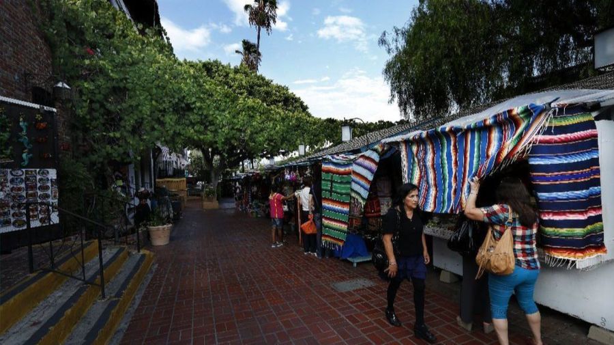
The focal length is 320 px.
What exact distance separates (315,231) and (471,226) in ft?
13.9

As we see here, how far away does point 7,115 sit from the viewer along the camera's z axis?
5559 mm

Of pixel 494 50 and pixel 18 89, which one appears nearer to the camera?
pixel 18 89

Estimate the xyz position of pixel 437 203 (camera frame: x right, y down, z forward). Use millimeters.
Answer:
(1716, 412, 4160)

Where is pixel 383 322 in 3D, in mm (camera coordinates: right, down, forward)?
(971, 1907, 4043)

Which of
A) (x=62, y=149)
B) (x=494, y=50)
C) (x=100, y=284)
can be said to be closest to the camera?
(x=100, y=284)

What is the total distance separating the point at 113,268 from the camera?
5.77 m

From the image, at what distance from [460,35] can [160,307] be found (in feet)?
38.0

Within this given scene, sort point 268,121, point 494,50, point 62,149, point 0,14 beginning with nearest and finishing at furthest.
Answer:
point 0,14 → point 62,149 → point 494,50 → point 268,121

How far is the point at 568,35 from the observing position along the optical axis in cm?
968

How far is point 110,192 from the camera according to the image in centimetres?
900

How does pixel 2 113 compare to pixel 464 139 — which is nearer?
pixel 464 139

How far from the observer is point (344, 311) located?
14.4 feet

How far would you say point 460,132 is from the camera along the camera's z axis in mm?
3852

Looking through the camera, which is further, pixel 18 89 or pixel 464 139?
pixel 18 89

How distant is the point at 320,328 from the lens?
396 cm

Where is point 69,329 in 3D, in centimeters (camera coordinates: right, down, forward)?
(-275, 182, 368)

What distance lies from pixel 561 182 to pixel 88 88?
10.4 metres

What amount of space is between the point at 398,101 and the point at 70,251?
1198 cm

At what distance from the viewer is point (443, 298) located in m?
4.71

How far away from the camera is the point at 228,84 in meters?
23.6

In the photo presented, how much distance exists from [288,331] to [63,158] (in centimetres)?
721

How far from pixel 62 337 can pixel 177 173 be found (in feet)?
96.1
